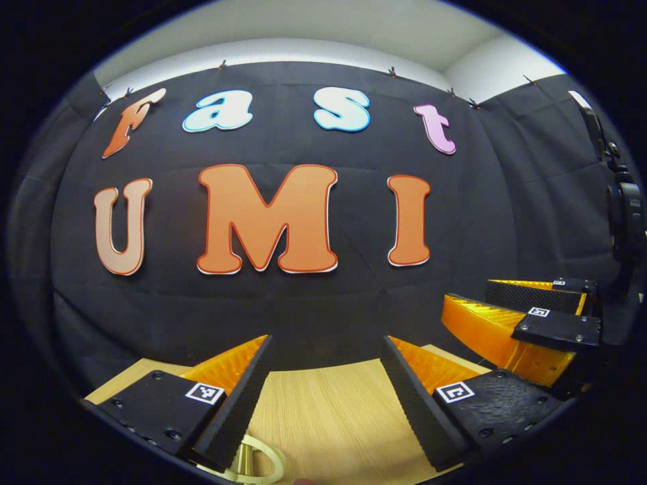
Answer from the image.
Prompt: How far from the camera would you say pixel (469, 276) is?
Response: Maybe 679 mm.

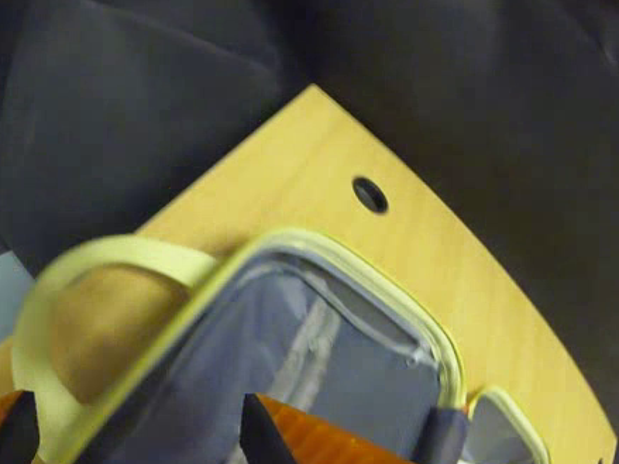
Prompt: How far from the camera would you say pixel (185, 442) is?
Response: Maybe 232 mm.

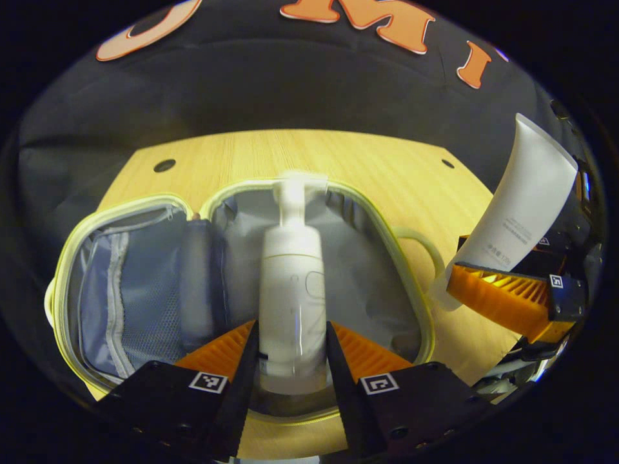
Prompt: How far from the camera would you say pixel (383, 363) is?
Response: Maybe 84 mm.

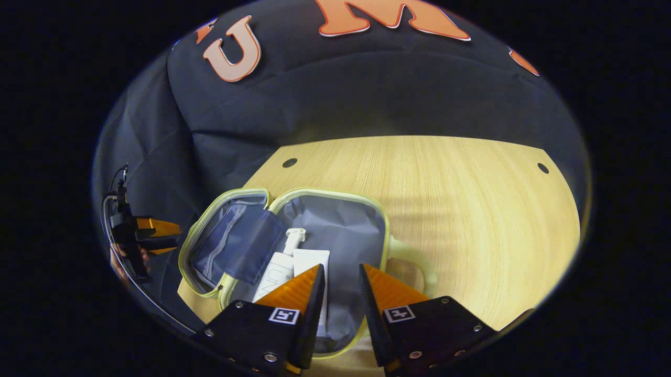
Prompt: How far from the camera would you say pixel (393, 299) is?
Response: Maybe 81 mm.

